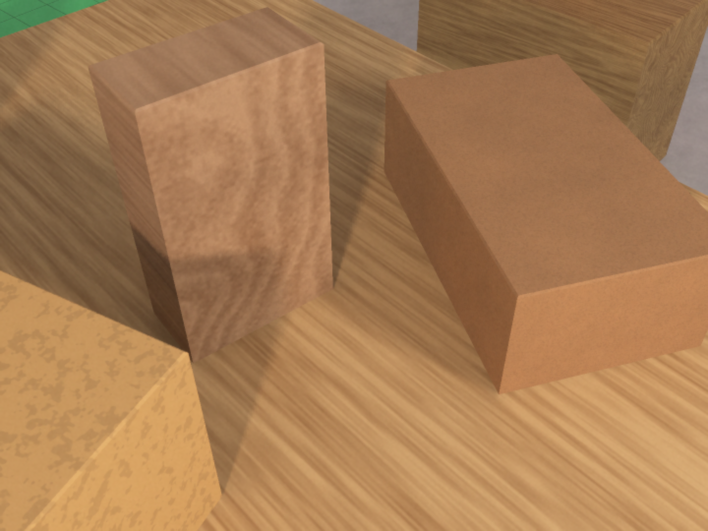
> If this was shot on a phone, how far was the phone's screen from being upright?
About 44 degrees.
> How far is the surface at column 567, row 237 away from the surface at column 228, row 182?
About 12.9 centimeters.
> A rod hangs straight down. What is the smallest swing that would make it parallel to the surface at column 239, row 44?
About 90 degrees.
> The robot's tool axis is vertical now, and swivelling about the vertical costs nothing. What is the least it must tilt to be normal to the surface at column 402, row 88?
About 0 degrees.
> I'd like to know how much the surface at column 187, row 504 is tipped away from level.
About 90 degrees.
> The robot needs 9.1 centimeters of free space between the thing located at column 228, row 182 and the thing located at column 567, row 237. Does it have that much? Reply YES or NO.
NO.
